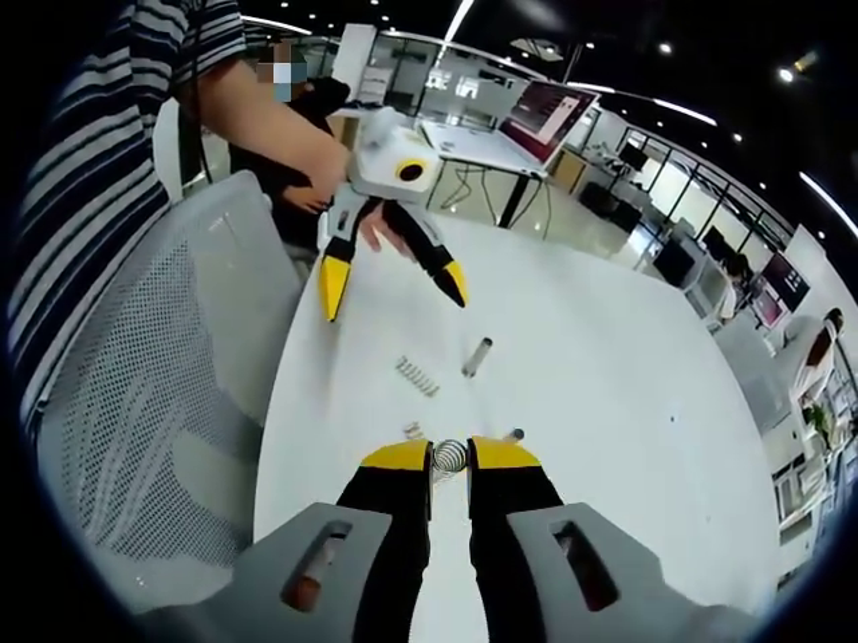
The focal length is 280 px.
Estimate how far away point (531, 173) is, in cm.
54.8
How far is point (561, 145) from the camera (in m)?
0.501
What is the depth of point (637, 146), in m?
3.750
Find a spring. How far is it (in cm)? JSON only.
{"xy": [409, 371], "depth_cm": 30.0}
